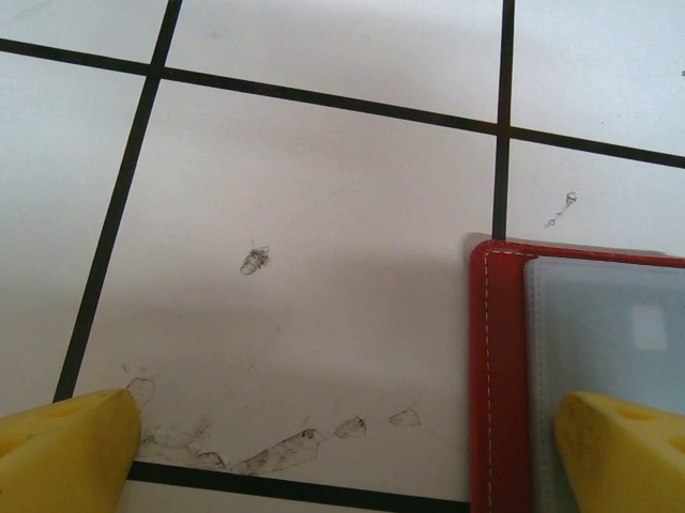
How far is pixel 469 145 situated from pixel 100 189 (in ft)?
0.328

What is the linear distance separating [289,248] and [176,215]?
0.030 m

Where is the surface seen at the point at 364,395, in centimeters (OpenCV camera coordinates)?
(0.6, 3.3, 10.1)

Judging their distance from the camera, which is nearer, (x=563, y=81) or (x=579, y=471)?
(x=579, y=471)

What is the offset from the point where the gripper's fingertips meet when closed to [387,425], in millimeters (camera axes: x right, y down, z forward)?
(10, 6, 7)

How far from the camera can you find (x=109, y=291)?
102 mm

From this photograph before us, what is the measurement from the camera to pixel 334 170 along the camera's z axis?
0.114 m

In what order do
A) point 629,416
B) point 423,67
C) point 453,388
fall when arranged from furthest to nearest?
point 423,67 → point 453,388 → point 629,416

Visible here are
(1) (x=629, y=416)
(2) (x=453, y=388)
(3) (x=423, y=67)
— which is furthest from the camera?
(3) (x=423, y=67)

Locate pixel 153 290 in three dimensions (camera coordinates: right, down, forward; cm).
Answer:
(-4.6, 0.8, 10.3)

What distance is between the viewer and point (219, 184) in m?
0.111

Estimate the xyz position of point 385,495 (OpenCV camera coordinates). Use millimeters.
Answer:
(10, 54, 97)

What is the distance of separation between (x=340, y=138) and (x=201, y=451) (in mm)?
86

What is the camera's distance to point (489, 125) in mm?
122

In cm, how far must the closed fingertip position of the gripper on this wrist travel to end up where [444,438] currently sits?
2.6

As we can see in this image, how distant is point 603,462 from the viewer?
78 millimetres

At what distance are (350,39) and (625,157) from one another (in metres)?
0.088

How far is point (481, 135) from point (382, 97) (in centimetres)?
3.0

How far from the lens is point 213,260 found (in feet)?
0.348

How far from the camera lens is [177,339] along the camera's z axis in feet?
0.331

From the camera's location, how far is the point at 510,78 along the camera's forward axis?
0.414 ft

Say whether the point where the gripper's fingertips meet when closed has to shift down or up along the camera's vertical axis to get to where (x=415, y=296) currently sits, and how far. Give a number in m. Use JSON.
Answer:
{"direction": "up", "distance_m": 0.025}

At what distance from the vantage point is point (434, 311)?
0.353 ft

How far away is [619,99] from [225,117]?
0.117 meters

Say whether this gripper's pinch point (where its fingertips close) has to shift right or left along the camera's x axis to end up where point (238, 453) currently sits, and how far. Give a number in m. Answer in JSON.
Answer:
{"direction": "left", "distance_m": 0.025}

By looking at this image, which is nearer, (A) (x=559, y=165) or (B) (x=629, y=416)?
(B) (x=629, y=416)

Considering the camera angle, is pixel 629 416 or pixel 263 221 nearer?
pixel 629 416
